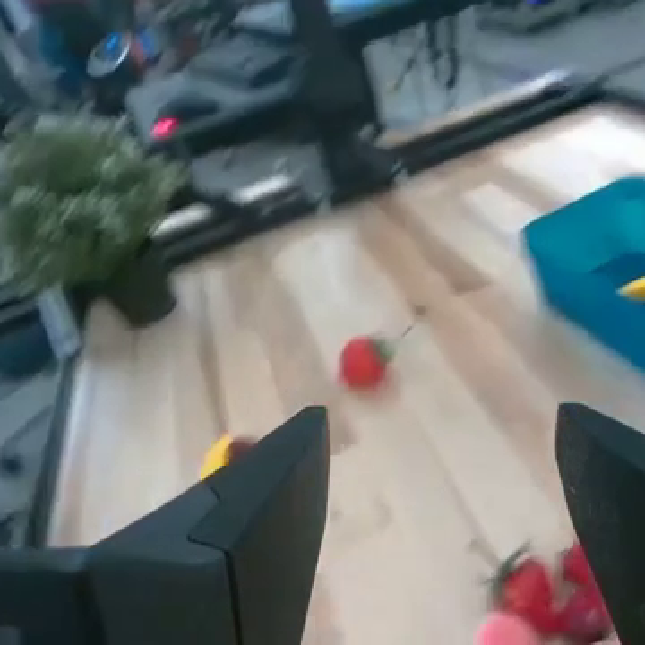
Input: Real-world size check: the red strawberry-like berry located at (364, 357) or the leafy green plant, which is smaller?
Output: The red strawberry-like berry.
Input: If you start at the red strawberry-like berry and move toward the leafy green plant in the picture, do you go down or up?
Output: Up.
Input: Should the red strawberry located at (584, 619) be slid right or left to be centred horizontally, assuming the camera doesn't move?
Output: Left.
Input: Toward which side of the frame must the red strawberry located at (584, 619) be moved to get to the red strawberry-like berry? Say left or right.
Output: Left.
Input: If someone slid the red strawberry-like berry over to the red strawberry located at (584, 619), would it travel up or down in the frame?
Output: Down.
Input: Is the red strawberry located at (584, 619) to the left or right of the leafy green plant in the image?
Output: Right.
